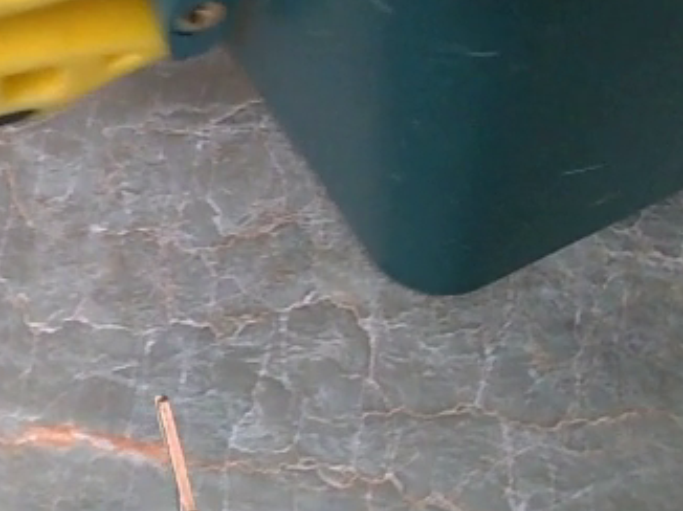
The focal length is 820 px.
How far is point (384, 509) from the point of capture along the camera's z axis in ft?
0.54

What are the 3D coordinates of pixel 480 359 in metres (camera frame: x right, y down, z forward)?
(0.027, 0.021, 0.168)

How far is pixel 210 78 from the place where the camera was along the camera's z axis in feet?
0.73

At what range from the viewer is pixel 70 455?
0.20 m

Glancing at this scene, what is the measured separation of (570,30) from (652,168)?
1.91 inches

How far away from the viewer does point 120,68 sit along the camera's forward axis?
0.14 meters

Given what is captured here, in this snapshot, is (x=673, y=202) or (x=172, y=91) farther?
(x=172, y=91)

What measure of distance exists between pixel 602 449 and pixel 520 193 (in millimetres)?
62

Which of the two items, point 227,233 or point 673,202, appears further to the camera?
point 227,233

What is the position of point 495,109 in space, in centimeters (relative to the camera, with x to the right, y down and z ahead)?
(1.7, -1.6, 9.6)

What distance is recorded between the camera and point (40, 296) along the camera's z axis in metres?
0.22

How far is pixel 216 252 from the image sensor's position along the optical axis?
0.20m

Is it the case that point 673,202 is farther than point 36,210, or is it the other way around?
point 36,210

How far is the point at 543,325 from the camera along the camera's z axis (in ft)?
0.54

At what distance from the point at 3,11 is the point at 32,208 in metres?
0.14

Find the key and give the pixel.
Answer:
(183, 474)

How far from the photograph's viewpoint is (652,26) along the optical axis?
9.5cm

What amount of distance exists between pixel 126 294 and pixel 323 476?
0.07 meters

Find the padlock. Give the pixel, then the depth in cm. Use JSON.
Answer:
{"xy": [200, 3], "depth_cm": 12.0}
